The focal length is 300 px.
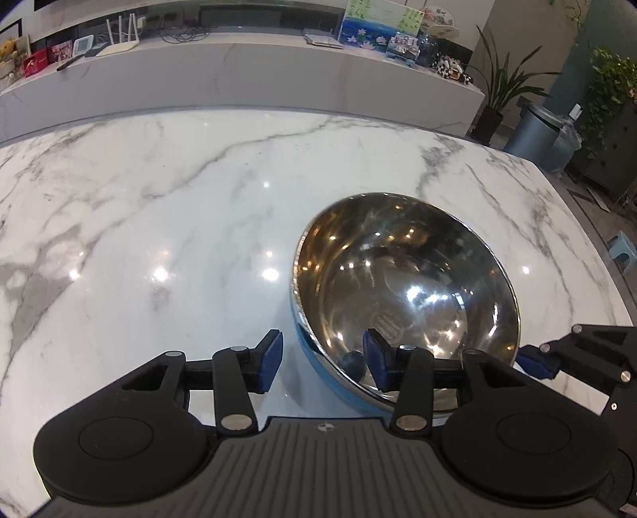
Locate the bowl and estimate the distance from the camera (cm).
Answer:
(406, 297), 17.7 cm

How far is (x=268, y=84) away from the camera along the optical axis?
108.1 centimetres

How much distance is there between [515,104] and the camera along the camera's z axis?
1.43 metres

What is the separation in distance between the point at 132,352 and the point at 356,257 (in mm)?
152

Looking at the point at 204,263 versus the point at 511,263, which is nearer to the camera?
the point at 204,263

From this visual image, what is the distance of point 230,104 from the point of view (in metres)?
1.12

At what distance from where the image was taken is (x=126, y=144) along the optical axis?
26.9 centimetres

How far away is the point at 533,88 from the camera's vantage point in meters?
1.04

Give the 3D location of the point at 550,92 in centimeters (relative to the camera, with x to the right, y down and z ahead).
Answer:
(156.9, -120.2, 134.5)

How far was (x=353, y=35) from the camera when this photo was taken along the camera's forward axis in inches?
43.35

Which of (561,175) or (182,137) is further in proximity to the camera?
(561,175)

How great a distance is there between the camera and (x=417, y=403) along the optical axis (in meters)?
0.07

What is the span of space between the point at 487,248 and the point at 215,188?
8.81 inches

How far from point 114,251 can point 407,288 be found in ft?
0.71

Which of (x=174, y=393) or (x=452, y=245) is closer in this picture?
(x=174, y=393)

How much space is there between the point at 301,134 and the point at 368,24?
1.25 metres

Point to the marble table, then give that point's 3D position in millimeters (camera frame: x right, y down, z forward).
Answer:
[159, 223], at (-134, -34, 215)

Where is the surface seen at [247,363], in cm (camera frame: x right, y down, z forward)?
(-2.6, 3.4, 9.6)

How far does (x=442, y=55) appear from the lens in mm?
1162
